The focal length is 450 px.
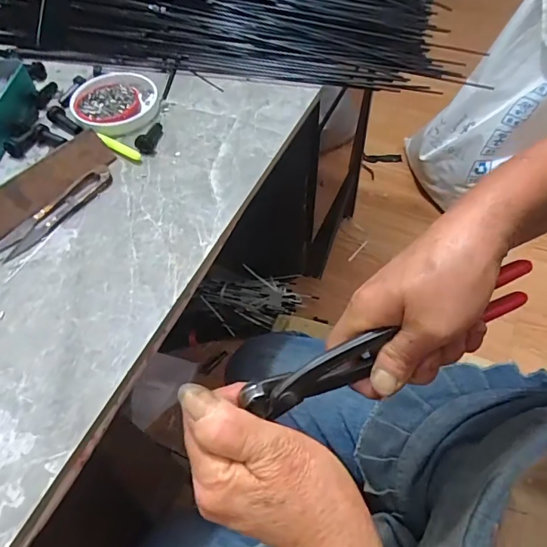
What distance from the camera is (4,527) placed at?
11.17 inches

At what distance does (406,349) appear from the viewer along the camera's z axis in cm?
25.5

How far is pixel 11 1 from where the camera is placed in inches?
22.83

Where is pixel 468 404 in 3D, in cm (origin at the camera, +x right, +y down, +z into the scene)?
(19.2, 12.8, 44.1)

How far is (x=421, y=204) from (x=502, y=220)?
128.2 cm

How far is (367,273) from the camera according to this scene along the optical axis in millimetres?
1314

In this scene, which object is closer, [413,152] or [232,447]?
[232,447]

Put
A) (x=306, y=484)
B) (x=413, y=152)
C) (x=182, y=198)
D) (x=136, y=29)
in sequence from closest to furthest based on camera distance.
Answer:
(x=306, y=484) < (x=182, y=198) < (x=136, y=29) < (x=413, y=152)

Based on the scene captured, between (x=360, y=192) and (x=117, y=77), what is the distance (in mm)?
1074

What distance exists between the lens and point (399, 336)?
0.255 meters

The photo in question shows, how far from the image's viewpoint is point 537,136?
1.193m

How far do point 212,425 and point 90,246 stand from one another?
23.2 cm

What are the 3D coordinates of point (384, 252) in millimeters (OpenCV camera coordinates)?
(343, -66, 1366)

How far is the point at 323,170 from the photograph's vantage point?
165.8 cm

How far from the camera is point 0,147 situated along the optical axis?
46.4 centimetres

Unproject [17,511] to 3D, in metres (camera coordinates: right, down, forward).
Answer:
(-0.153, 0.142, 0.287)

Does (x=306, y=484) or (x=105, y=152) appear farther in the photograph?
(x=105, y=152)

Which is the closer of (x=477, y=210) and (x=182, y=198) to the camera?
(x=477, y=210)

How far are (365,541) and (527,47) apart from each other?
1.425 m

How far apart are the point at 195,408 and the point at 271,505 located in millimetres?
60

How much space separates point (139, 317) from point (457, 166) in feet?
3.878

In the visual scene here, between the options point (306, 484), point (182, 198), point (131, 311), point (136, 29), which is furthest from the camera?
point (136, 29)

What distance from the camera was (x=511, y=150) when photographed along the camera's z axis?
123.2cm
